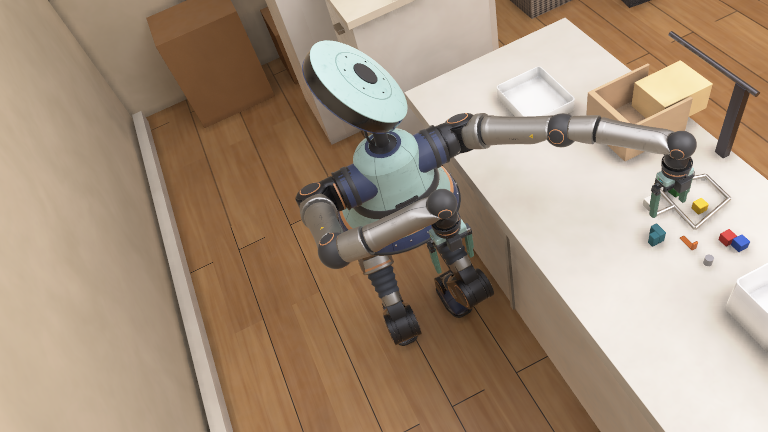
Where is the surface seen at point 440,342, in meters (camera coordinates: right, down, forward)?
(0.231, 0.517, 2.522)

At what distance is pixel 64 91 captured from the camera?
8.928ft

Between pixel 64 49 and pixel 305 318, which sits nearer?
pixel 305 318

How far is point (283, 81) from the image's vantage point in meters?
3.80

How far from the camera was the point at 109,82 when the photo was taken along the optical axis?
3.62m

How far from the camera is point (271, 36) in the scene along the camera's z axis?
12.378ft

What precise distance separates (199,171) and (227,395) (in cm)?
138.6

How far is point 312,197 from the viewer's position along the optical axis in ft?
5.42

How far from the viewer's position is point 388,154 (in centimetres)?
166.4

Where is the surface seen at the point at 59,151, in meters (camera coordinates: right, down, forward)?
(-1.211, -0.241, 2.304)

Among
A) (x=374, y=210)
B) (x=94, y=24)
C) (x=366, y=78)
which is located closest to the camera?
(x=366, y=78)

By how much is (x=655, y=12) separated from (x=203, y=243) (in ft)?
9.12

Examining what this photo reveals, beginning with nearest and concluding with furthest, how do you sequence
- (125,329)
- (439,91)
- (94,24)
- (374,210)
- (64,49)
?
(374,210) < (125,329) < (439,91) < (64,49) < (94,24)

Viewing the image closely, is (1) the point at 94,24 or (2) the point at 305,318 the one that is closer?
(2) the point at 305,318

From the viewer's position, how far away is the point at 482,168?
2.01 m

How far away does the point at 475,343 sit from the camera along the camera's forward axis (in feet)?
8.16

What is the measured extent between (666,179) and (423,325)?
4.317 ft

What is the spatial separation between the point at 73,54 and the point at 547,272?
2700 millimetres

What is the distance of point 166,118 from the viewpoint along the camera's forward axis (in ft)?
12.53

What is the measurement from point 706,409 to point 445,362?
1160 millimetres

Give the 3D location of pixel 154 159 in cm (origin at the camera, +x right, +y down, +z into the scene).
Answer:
(-129.2, -31.8, 347.6)

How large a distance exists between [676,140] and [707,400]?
23.99 inches

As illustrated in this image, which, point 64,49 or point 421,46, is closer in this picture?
point 421,46
